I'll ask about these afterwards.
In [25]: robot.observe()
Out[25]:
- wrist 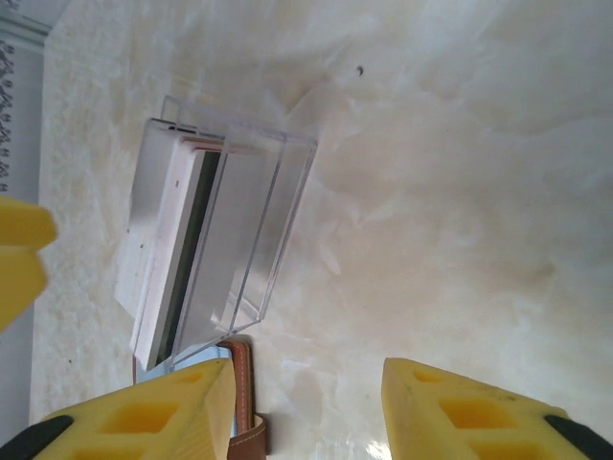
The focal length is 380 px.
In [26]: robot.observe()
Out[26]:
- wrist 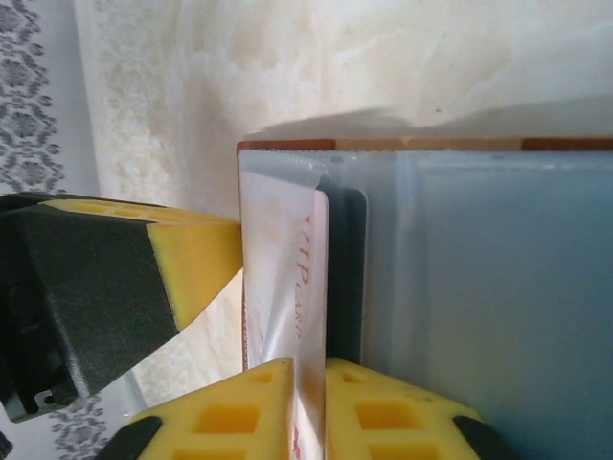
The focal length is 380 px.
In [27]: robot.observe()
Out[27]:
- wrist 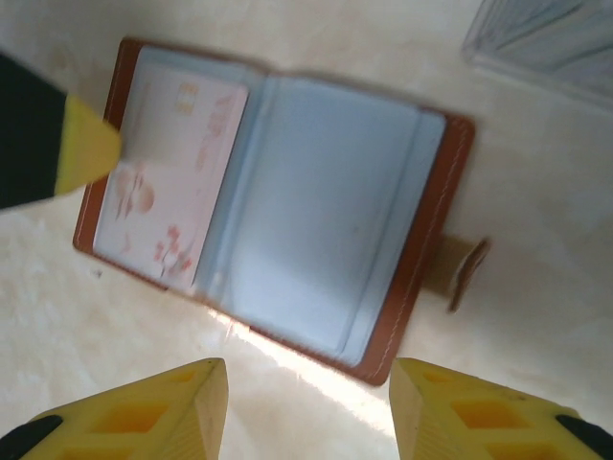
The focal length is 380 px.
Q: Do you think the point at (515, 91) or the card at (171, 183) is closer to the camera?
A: point at (515, 91)
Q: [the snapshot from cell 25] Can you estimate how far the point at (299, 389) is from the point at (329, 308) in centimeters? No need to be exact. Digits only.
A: 5
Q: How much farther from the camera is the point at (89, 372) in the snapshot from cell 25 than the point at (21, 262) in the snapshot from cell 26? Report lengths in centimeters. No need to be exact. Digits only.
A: 31
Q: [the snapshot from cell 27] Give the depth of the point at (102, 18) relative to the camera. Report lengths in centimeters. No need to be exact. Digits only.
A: 18
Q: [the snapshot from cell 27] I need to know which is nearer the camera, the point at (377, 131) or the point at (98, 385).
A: point at (377, 131)
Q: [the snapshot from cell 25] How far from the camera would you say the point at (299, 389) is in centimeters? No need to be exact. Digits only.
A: 19
